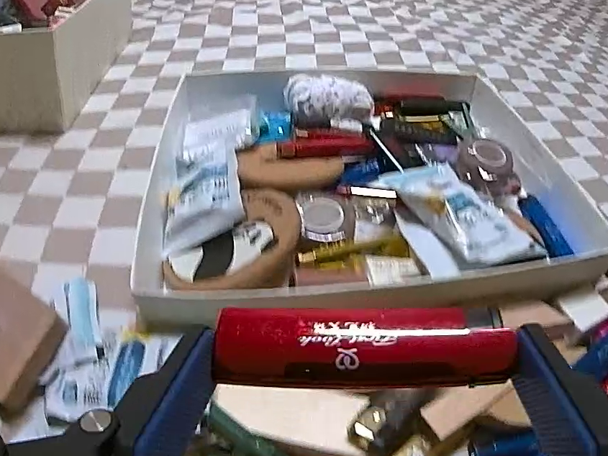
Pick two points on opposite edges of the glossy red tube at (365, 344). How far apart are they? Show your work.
Actual size ≈ 2.1 cm
Opposite edges: (365, 310), (365, 389)
Apparent size = 389 − 310 = 79 px
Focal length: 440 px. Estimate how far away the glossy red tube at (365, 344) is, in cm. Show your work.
Depth = focal length × actual size / apparent size = 440 × 2.1 / 79 = 11.7 cm
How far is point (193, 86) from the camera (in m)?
0.399
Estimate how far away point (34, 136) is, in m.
0.361
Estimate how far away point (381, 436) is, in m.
0.188
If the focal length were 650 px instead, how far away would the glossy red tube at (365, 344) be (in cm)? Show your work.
Depth = focal length × actual size / apparent size = 650 × 2.1 / 79 = 17.3 cm
